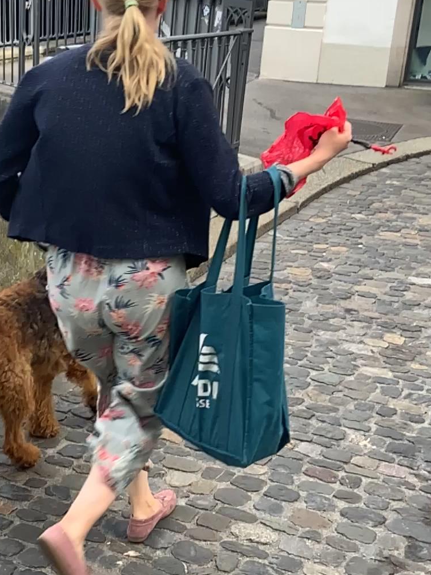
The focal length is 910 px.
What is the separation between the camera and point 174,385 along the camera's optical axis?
6.95ft

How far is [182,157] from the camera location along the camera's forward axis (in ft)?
6.52

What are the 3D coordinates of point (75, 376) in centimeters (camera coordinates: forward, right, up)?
(231, -36, -23)

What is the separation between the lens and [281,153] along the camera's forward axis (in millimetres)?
2058

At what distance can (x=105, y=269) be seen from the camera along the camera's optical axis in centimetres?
203

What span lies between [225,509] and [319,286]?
213 centimetres

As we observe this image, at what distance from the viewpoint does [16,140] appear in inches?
78.4

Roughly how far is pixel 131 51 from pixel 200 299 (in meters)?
0.54

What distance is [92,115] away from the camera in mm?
1940

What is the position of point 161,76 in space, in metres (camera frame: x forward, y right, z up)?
(1.94, -0.11, 0.44)

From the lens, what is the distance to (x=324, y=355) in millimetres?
3792

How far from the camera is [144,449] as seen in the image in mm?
2684

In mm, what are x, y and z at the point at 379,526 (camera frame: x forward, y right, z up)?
(2612, 471, -685)

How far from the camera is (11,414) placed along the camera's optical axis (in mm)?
2692
